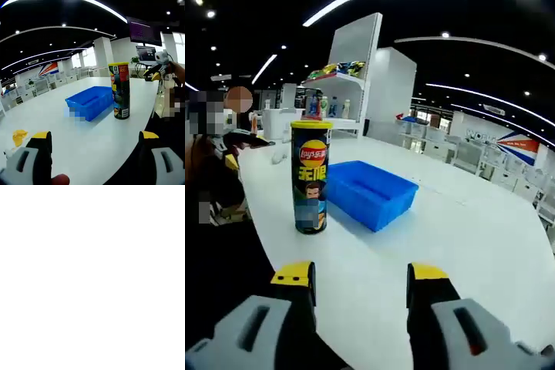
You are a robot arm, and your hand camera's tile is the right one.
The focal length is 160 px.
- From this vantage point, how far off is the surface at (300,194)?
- 25.3 centimetres.
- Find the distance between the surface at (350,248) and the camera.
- 28.5 centimetres.
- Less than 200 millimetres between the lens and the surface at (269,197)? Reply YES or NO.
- NO.
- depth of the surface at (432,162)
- 102.7 centimetres.
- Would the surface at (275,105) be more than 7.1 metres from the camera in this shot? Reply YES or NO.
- NO.
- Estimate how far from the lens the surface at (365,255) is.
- 27.6 centimetres.
